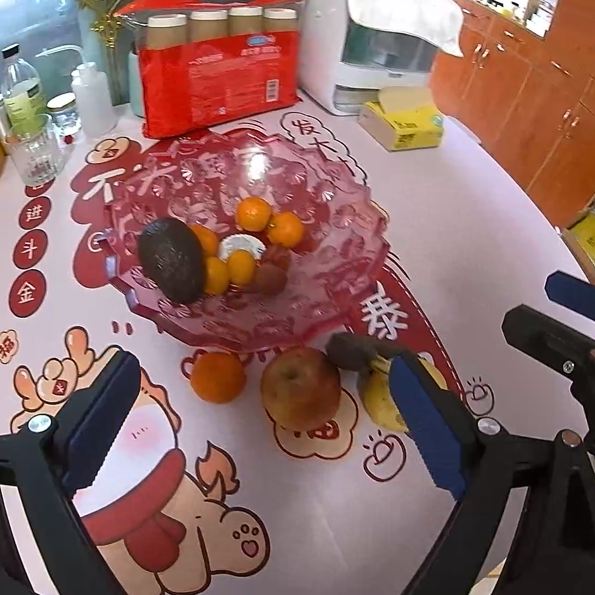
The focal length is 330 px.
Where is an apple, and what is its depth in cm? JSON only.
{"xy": [301, 391], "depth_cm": 22.9}
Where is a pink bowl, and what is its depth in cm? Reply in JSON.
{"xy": [349, 288], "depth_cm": 28.1}
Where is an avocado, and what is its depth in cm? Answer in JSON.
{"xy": [170, 260], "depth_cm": 26.5}
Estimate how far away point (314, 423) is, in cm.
23.3
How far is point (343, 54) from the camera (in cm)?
45.4
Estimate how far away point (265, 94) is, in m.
0.518
